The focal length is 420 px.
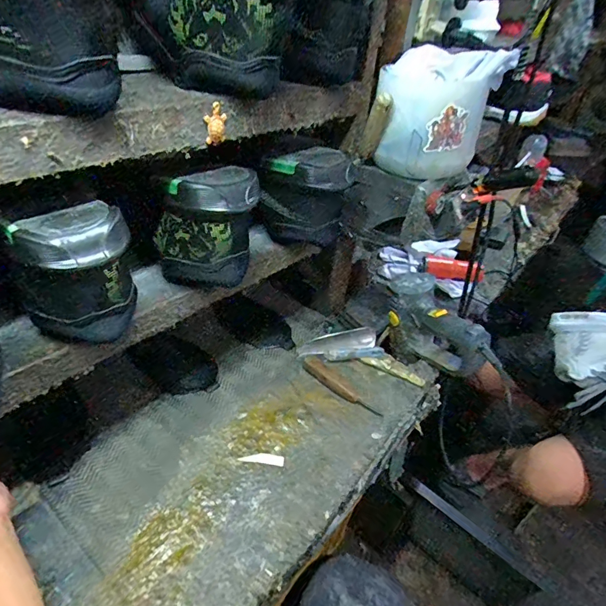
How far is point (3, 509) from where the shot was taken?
0.412 m

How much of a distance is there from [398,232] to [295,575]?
0.464 m

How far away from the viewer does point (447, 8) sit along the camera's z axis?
0.549 meters

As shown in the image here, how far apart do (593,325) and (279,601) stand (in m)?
0.676

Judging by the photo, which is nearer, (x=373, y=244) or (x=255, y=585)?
(x=255, y=585)

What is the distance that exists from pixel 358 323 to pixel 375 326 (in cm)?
3.3

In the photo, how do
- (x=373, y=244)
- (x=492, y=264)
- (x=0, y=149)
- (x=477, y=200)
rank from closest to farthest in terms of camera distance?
(x=0, y=149) → (x=477, y=200) → (x=373, y=244) → (x=492, y=264)

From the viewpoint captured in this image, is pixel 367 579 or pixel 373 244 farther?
pixel 373 244

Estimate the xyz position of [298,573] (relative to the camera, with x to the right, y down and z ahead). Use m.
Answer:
(-0.004, 0.291, 0.453)

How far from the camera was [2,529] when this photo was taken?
1.286ft

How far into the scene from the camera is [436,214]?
580mm

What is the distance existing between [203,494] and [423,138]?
1.681ft

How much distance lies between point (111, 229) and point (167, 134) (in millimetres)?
101

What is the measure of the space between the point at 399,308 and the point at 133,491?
18.79 inches

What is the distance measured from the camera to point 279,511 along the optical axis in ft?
1.592

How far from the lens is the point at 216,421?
575mm

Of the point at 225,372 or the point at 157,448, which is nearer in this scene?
the point at 157,448

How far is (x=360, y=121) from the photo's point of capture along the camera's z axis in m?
0.553

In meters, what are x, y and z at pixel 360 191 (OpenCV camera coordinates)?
(0.085, -0.162, 0.614)

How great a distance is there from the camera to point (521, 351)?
2.710 ft

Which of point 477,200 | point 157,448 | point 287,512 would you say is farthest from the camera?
point 477,200

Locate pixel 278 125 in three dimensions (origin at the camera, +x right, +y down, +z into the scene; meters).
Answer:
(-0.028, -0.198, 0.469)

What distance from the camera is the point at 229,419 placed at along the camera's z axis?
1.902ft
